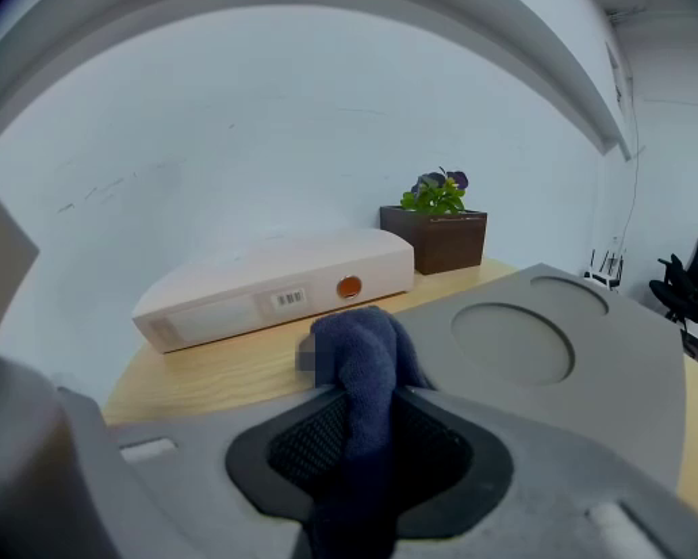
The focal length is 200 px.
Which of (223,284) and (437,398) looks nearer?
(437,398)

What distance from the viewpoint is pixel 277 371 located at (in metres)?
0.165

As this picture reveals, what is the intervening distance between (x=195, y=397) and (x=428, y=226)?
0.338 m

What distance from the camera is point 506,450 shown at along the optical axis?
0.040 metres

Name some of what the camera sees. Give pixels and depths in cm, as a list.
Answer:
- dark blue cloth (360, 349): 9.8 cm
- flat beige box (271, 295): 20.2 cm
- small plant (434, 237): 29.2 cm

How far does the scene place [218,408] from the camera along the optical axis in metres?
0.131

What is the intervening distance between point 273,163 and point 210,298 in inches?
12.08

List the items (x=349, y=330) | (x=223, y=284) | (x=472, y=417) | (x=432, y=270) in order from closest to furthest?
(x=472, y=417) → (x=349, y=330) → (x=223, y=284) → (x=432, y=270)

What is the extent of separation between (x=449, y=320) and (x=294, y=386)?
127 millimetres

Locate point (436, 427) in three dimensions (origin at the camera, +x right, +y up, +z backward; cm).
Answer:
(3.2, -5.7, -6.3)

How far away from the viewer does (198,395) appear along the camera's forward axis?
14.1 cm

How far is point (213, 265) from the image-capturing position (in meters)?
0.251

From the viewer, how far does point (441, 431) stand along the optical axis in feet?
0.197

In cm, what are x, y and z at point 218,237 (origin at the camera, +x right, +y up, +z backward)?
(-26.6, 8.6, -38.5)

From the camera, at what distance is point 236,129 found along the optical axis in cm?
32.6

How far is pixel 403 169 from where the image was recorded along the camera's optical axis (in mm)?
437

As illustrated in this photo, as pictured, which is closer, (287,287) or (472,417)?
(472,417)

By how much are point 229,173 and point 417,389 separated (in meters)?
0.455
